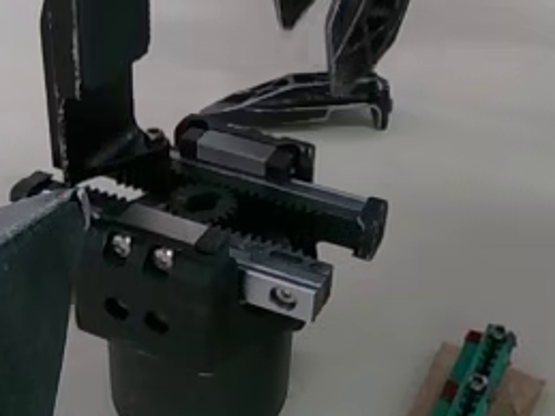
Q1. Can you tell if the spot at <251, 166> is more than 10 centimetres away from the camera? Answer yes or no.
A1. yes

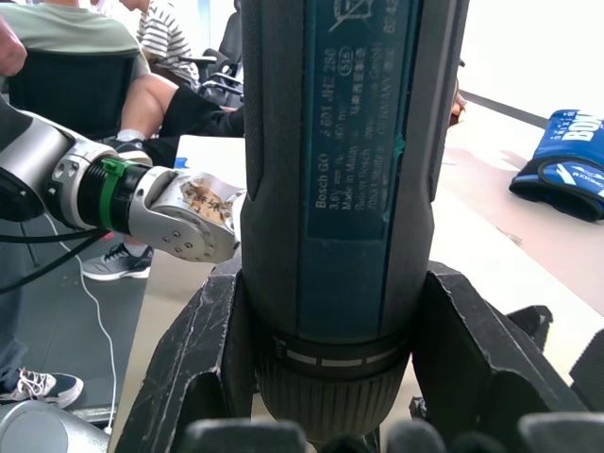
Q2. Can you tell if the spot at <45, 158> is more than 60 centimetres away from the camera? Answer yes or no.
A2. no

